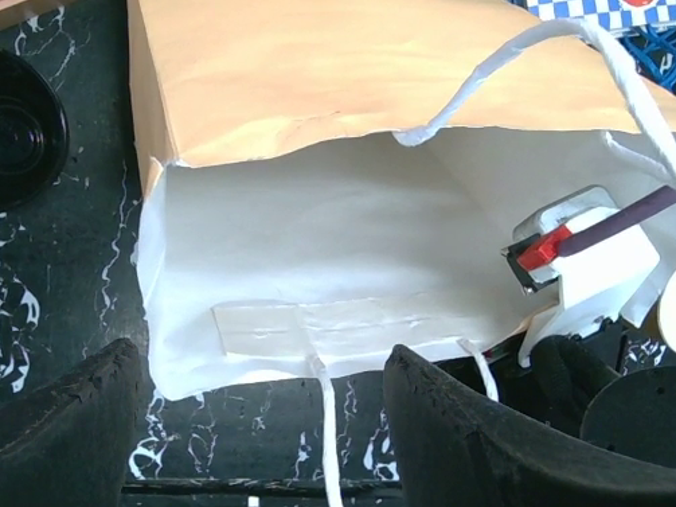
Looking at this photo, what's the depth of point column 51, row 226, in cm? Round it.
40 cm.
Looking at this photo, what's the depth of point column 141, row 471, in cm? Round it.
45 cm.
Looking at this photo, what's the depth of point column 551, row 354, in cm? Round it.
27 cm.
Looking at this photo, what's the depth of point column 133, row 324, in cm? Round it.
43 cm.
